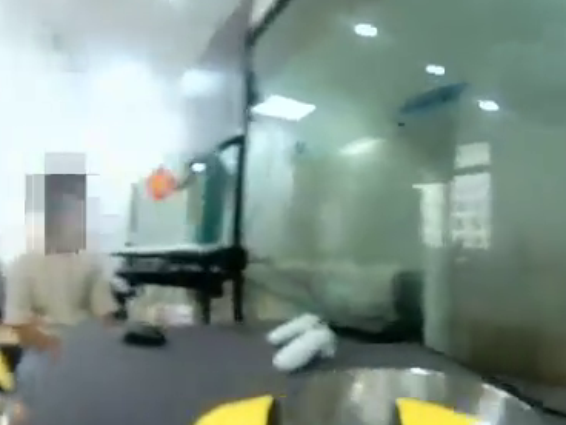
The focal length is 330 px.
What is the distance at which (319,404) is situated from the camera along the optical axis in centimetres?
23.6

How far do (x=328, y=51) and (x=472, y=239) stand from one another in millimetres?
838

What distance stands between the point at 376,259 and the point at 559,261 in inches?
18.38

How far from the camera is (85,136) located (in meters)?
3.02

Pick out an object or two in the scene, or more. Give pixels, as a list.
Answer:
- seated person [60, 284]

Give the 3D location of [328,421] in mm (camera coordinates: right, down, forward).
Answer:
(33, 173, 227)

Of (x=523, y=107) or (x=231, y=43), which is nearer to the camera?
(x=523, y=107)

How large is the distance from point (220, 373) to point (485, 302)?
474 millimetres

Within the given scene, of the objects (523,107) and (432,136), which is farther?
(432,136)

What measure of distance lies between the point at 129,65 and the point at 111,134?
769mm

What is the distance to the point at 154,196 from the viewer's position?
3.59 metres

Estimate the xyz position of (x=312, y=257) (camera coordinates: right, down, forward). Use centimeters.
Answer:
(10.0, 15.1, 106.9)

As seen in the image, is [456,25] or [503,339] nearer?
[503,339]

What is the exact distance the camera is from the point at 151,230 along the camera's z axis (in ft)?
11.69

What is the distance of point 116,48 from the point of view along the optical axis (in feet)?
8.28

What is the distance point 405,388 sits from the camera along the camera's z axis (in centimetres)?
24.5

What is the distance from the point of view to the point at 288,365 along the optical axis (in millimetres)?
468

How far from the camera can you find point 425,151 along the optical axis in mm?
639
